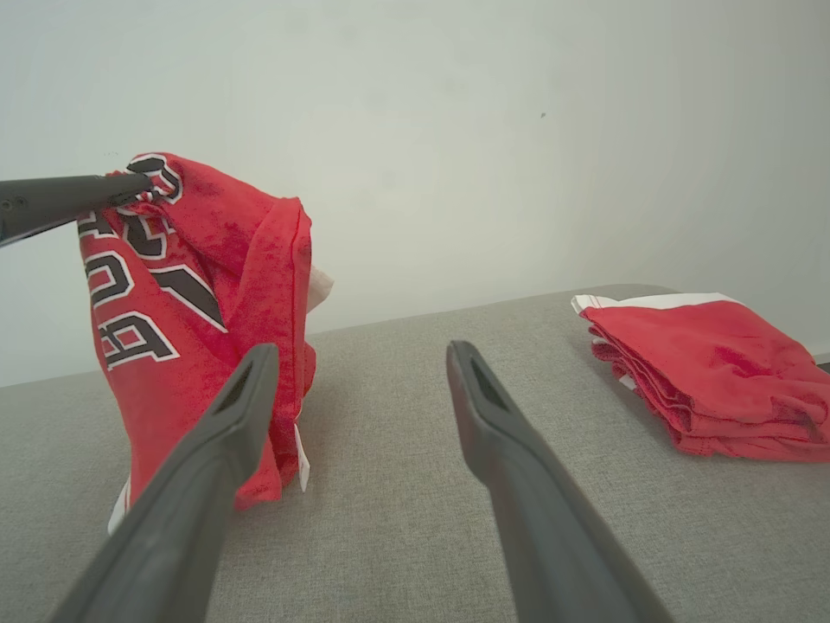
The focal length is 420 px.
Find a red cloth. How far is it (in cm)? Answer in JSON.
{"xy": [198, 256], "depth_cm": 25.4}
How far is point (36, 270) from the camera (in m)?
0.671
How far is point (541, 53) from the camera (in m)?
0.548
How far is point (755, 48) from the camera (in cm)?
54.1
